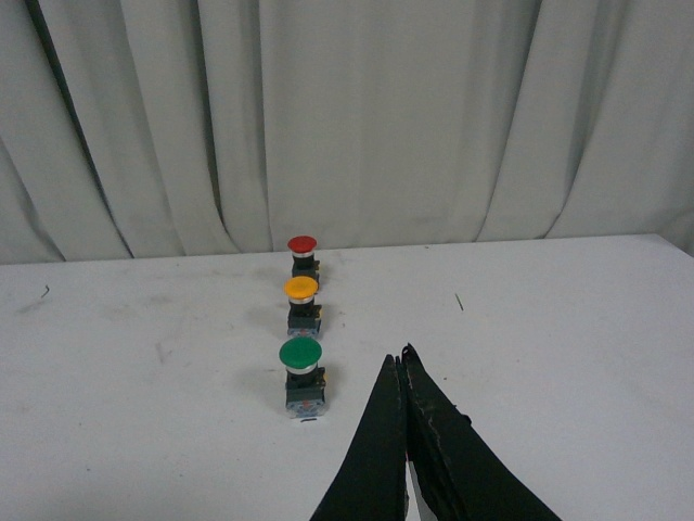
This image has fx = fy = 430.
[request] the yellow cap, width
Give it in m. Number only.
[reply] 0.036
